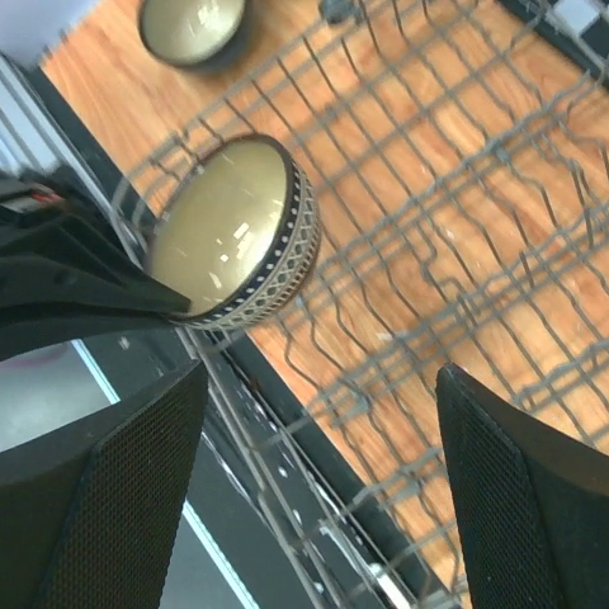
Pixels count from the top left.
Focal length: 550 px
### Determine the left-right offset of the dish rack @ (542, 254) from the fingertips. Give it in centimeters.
18.3 cm right

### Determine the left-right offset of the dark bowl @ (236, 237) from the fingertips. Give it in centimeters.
4.9 cm left

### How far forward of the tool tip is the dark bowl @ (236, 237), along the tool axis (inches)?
About 5.0 in

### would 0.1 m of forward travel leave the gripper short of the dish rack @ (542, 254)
Yes

